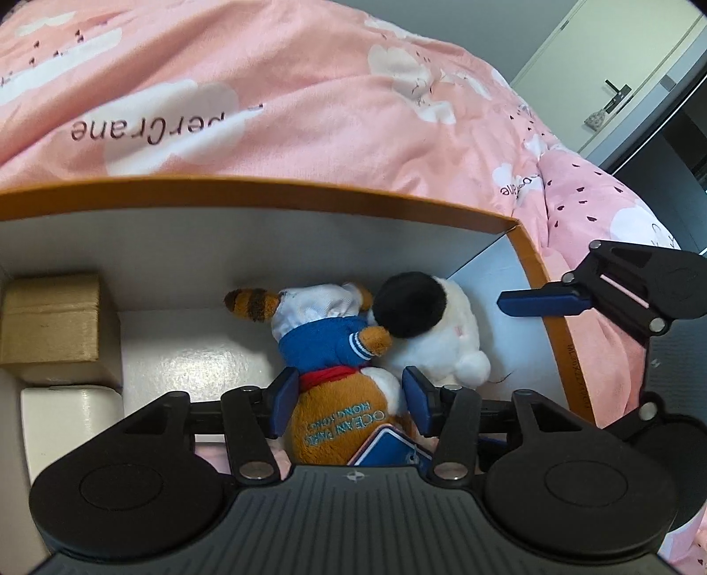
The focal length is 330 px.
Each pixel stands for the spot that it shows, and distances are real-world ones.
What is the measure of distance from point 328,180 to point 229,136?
0.294ft

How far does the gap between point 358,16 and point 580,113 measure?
168.1cm

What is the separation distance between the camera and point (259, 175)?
242 millimetres

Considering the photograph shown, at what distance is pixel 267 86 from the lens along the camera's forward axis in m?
0.256

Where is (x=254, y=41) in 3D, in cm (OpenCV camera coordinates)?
(-9.8, -24.8, 23.8)

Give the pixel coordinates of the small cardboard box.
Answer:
(53, 327)

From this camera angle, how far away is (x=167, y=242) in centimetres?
12.7

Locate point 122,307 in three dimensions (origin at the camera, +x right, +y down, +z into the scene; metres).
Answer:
(-0.138, 0.006, 0.161)

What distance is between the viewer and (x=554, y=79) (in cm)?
157.2

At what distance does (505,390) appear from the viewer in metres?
0.203

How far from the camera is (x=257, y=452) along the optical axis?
0.068m

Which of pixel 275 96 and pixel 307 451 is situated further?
pixel 275 96

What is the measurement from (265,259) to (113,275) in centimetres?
8.1

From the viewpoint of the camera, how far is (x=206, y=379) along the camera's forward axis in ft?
0.581

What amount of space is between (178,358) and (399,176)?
24.4 cm

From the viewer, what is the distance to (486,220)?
182mm

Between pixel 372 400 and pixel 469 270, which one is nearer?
pixel 372 400

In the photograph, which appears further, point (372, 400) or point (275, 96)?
point (275, 96)

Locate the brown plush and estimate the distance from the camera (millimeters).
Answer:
(340,412), 134 millimeters

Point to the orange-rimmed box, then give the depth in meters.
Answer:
(526, 248), 0.186 meters
